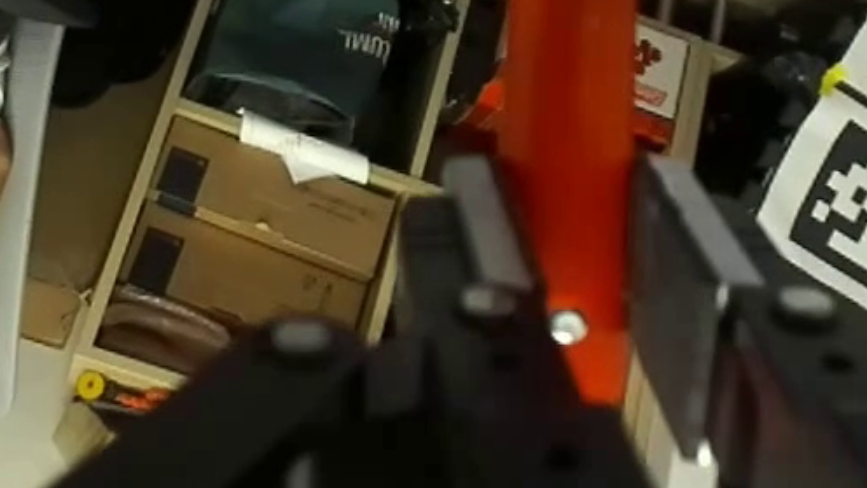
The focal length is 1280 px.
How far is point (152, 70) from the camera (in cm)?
178.0
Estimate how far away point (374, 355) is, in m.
0.121
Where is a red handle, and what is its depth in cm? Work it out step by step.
Pixel: (572, 6)
Edges: (503, 75), (633, 78)
Span in pixels = √((633 - 503)² + (78 - 75)²) = 130 px
True span ≈ 1.6 cm
Distance = focal length · true span / span in pixels = 1280 · 1.6 / 130 = 15.8 cm
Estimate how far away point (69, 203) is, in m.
1.701
